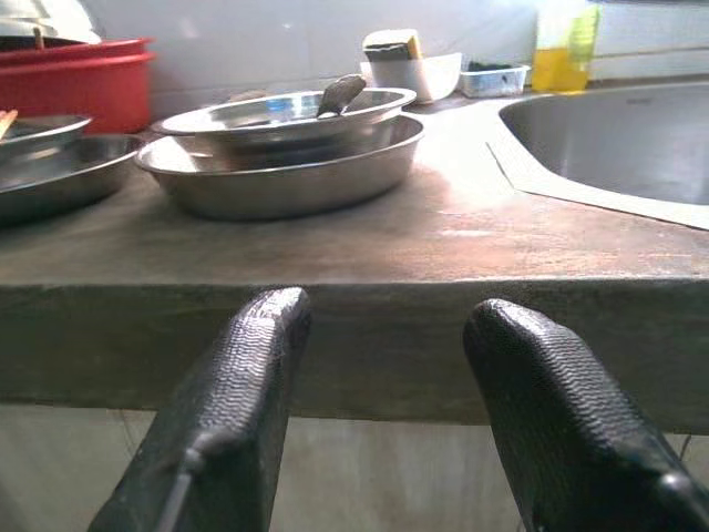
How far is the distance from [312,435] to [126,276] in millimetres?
132

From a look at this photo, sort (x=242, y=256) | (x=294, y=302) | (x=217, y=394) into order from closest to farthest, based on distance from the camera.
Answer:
1. (x=217, y=394)
2. (x=294, y=302)
3. (x=242, y=256)

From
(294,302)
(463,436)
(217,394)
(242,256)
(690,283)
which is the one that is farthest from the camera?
(463,436)

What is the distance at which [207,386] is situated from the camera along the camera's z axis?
0.204ft

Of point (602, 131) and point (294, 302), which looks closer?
point (294, 302)

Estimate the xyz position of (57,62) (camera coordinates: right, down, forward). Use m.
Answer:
(-0.329, -0.217, 0.488)

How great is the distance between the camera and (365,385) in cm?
20.5

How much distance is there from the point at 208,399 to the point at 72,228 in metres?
0.264

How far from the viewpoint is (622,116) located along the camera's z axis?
1.972 feet

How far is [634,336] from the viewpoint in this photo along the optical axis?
0.174m

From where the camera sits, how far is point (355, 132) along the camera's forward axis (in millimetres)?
236

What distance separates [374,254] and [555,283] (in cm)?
7.6

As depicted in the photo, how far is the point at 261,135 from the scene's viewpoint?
8.68 inches

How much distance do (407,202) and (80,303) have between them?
0.571 ft

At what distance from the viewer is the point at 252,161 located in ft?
0.779

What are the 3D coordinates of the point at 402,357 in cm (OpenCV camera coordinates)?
(1.9, 4.1, 19.4)

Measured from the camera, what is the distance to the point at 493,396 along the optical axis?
0.294ft

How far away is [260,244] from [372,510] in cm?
18.6

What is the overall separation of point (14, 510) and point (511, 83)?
677mm

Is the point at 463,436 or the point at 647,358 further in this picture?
the point at 463,436

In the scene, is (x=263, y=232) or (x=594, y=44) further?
(x=594, y=44)

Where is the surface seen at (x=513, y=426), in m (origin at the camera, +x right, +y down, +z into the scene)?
(0.027, 0.029, 0.079)

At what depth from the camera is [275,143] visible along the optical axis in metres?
0.226
